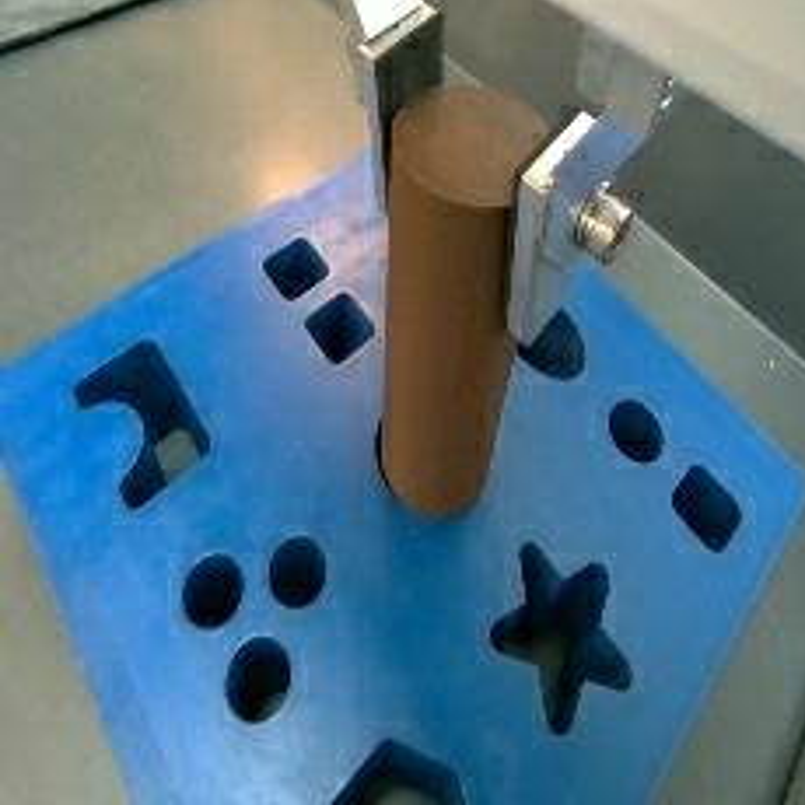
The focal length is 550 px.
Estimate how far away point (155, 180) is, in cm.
33.5
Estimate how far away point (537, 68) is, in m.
0.383
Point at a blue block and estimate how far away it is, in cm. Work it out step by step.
Location: (124, 498)
Endpoints: (101, 711), (691, 368)
Apparent size = √((691 - 101)² + (711 - 368)²) = 682 px
True size ≈ 23.6 cm
Depth = focal length × true size / apparent size = 550 × 23.6 / 682 = 19.0 cm
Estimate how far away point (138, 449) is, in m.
0.194
